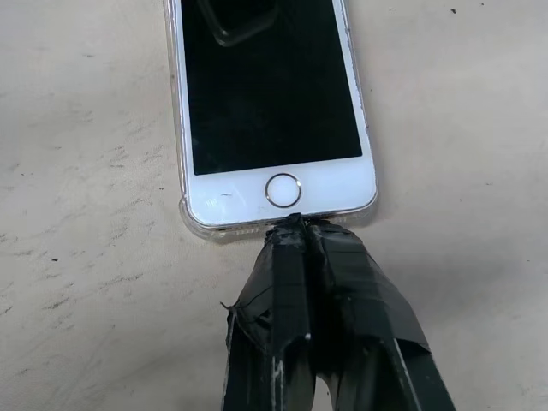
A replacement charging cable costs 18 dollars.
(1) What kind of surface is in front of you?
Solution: It's a pale, flat surface with some scuffs and dark specks.
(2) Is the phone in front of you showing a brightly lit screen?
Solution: No, its screen is dark.
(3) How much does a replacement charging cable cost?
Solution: A replacement charging cable costs 18 dollars.
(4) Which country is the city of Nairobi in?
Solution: Nairobi is in Kenya.
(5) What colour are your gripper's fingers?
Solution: They're black.
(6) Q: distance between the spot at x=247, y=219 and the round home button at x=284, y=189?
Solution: 1.5 centimetres
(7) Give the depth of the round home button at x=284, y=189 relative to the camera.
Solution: 10.6 centimetres
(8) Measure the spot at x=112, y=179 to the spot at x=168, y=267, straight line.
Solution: 3.5 centimetres
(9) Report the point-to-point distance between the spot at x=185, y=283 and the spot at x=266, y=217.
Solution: 3.3 centimetres
